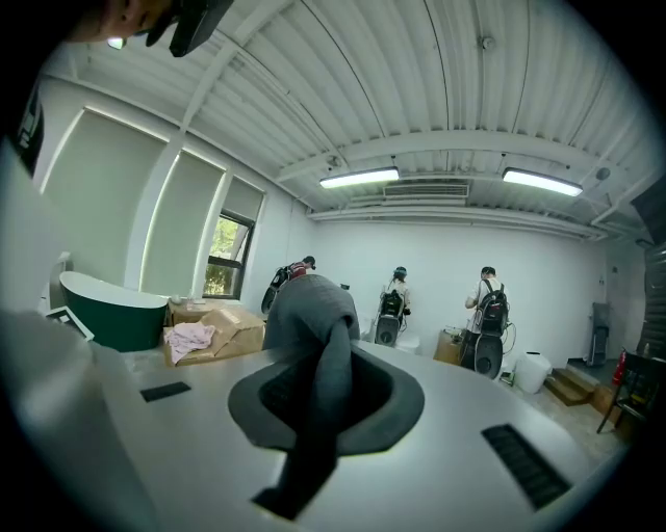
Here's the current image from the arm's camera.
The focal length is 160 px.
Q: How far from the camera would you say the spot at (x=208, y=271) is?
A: Roughly 2.219 m.
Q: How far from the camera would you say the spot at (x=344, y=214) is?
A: Roughly 3.025 m.
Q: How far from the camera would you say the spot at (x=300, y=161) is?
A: Roughly 2.178 m.
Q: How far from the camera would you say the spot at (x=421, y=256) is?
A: Roughly 2.542 m.
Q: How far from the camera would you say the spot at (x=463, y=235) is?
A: Roughly 2.220 m.
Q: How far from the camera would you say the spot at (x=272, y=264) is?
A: Roughly 2.937 m.
